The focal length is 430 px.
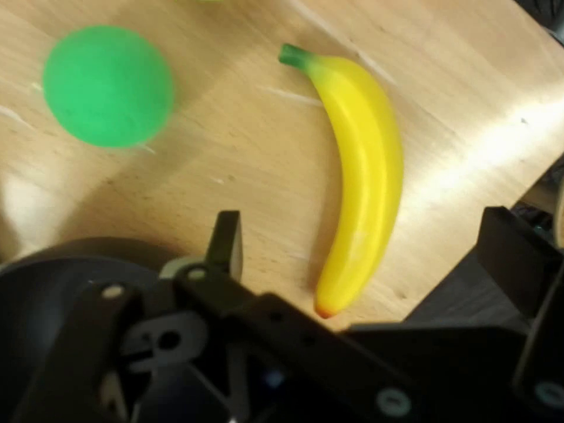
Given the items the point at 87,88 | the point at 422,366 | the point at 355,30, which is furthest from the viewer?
the point at 355,30

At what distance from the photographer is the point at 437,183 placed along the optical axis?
28.5 centimetres

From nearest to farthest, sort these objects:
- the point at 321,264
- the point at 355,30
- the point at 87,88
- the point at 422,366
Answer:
the point at 422,366 < the point at 87,88 < the point at 355,30 < the point at 321,264

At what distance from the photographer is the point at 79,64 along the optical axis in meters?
0.213

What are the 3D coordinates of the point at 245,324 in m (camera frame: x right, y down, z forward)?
(-0.007, 0.022, 0.085)

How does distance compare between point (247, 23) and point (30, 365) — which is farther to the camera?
point (30, 365)

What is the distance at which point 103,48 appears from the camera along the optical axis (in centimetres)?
21.5

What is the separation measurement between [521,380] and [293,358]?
38mm

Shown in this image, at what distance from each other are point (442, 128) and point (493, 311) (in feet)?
4.014

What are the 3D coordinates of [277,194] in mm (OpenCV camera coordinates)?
(-3, -11, 283)

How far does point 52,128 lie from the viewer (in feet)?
0.883

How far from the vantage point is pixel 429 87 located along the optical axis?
261 millimetres

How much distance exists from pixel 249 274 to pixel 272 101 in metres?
0.121

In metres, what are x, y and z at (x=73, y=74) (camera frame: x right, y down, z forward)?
(-0.100, -0.066, 0.213)

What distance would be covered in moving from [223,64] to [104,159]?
0.096 m

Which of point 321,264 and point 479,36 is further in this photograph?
point 321,264

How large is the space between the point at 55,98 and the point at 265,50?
0.372 ft

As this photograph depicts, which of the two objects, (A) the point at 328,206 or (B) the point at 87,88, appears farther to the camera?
(A) the point at 328,206

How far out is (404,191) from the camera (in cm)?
29.0

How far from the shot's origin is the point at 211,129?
0.268 metres

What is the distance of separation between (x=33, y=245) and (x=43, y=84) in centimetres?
12.5

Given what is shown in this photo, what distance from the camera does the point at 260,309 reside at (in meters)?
0.088

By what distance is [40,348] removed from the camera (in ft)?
1.059
